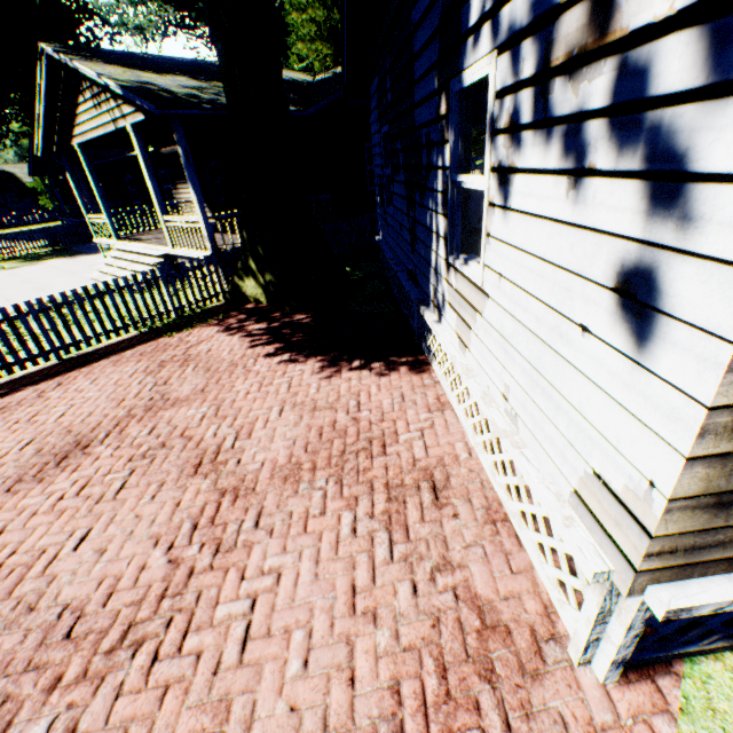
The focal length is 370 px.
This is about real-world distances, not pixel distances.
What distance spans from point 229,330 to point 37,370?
3.70 meters

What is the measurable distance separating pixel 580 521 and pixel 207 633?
9.09ft

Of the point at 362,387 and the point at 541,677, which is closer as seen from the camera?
the point at 541,677

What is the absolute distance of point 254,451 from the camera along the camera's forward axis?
4543 mm

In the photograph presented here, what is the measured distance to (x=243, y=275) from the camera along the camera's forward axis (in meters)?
9.44

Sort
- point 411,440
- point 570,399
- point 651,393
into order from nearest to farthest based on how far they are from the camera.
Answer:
point 651,393 → point 570,399 → point 411,440

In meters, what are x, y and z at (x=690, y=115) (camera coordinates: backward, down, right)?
(-1.20, -0.82, 1.06)

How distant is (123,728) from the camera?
92.1 inches

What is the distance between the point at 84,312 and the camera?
764cm

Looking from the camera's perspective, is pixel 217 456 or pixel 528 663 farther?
pixel 217 456

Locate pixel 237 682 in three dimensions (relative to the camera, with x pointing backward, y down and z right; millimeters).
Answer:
(-2500, 2152, -879)

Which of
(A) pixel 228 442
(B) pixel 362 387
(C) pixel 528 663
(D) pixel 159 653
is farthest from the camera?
(B) pixel 362 387

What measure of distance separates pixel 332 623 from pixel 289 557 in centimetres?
71

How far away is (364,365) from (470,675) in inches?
171

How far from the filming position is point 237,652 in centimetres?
266

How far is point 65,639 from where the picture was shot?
284 cm

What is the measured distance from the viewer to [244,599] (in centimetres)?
298

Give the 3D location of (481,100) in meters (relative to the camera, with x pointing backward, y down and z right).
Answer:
(-9.16, -6.66, 2.88)

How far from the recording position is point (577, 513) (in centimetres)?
215

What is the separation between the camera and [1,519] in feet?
13.0

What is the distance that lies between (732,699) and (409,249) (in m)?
5.91

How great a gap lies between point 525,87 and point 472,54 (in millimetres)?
1008
